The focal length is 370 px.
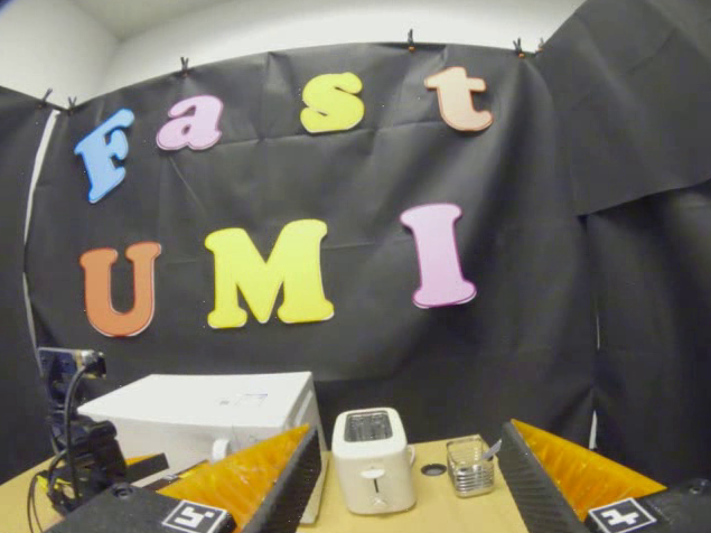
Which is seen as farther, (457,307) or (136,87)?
(136,87)

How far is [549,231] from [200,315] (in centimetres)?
104.0

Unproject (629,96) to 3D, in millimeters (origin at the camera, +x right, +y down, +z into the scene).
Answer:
(651, -500, 597)

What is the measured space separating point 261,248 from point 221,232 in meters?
0.140

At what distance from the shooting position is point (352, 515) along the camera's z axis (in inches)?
19.83

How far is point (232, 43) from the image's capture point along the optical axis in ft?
3.635

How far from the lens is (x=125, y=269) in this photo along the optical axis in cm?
96.7

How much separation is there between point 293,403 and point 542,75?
1352mm

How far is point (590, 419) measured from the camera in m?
0.829

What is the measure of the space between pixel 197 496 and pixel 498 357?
951 millimetres

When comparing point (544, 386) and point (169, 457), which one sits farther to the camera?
point (544, 386)

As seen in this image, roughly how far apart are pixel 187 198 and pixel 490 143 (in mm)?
942

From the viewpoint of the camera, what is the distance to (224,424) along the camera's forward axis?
0.480 metres

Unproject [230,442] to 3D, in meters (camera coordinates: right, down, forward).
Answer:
(-0.204, 0.303, 0.472)

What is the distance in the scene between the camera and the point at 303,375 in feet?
2.443

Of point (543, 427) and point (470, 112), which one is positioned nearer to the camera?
point (543, 427)

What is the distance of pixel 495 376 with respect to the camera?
890 mm

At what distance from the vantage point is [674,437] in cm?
47.5

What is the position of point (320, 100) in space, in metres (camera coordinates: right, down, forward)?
(-0.126, -0.610, 1.049)

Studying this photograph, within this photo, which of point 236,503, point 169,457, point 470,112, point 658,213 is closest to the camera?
point 236,503

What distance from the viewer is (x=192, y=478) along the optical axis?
8.9 centimetres

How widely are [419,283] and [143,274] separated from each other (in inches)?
32.41

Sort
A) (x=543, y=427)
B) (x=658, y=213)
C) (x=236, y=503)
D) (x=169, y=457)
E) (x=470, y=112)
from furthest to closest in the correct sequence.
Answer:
(x=470, y=112)
(x=543, y=427)
(x=658, y=213)
(x=169, y=457)
(x=236, y=503)
